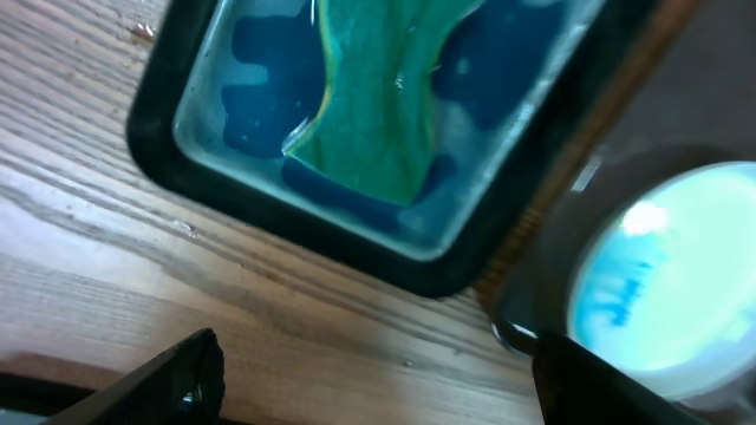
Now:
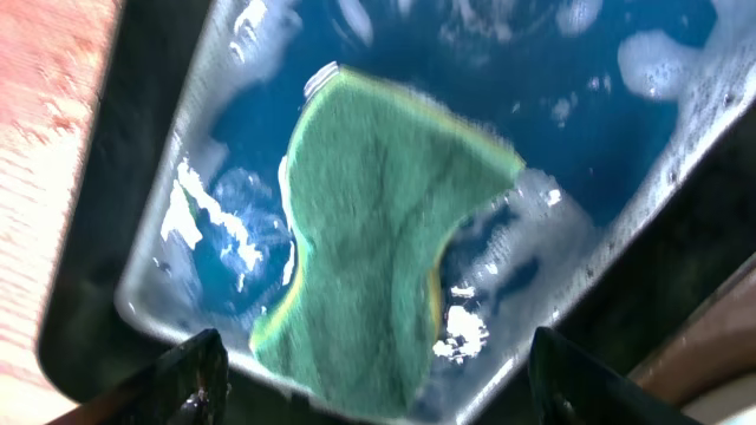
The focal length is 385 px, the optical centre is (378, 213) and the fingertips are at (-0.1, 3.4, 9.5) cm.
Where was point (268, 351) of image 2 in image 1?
[305, 146]
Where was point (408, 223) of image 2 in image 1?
[412, 28]
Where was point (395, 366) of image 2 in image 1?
[404, 154]
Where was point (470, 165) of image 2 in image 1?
out of view
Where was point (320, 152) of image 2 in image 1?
out of view
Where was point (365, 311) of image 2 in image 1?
[383, 99]
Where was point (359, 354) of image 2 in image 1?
[379, 138]
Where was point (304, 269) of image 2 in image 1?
[333, 74]
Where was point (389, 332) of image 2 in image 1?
[399, 126]
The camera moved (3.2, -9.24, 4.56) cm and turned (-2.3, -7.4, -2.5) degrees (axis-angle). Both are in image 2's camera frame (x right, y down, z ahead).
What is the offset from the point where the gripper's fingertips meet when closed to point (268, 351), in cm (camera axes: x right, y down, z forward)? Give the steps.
Match in image 1: (305, 146)
Lens distortion: small
Corrected for the turn = (305, 146) rotated by (2.3, 7.4, 2.5) degrees = (358, 129)
Shift in y = 129 - 351 = -222 px
Pixels from centre = 129 - 213 = -84 px
Depth = (focal length × move down - pixels from centre × move ahead) / shift = (385 × (-9.24) - (-84) × 4.56) / (-222) = (-3557.4 - (-383.04)) / (-222) = -3174.36 / (-222) = 14.3 cm
Right of the camera = (x - centre x) × depth / focal length = (268 - 378) × 14.3 / 385 = -4.1 cm
Down from the camera = (y - centre y) × depth / focal length = (351 - 213) × 14.3 / 385 = 5.1 cm
Offset = (right, down, depth) - fingertips = (-4.1, 5.1, 14.3) - (-0.1, 3.4, 9.5) = (-4.0, 1.7, 4.8) cm
Is that point where the fingertips would close? no
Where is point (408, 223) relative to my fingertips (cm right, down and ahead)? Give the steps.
Match in image 1: (412, 28)
Lens distortion: small
Corrected for the turn = (412, 28) rotated by (2.3, 7.4, 2.5) degrees = (473, 7)
Shift in y = 7 - 223 = -216 px
Pixels from centre = 7 - 213 = -206 px
Depth = (focal length × move down - pixels from centre × move ahead) / shift = (385 × (-9.24) - (-206) × 4.56) / (-216) = (-3557.4 - (-939.36)) / (-216) = -2618.04 / (-216) = 12.1 cm
Right of the camera = (x - centre x) × depth / focal length = (408 - 378) × 12.1 / 385 = 0.9 cm
Down from the camera = (y - centre y) × depth / focal length = (223 - 213) × 12.1 / 385 = 0.3 cm
Offset = (right, down, depth) - fingertips = (0.9, 0.3, 12.1) - (-0.1, 3.4, 9.5) = (1.0, -3.1, 2.6) cm
Is that point where the fingertips would close? no
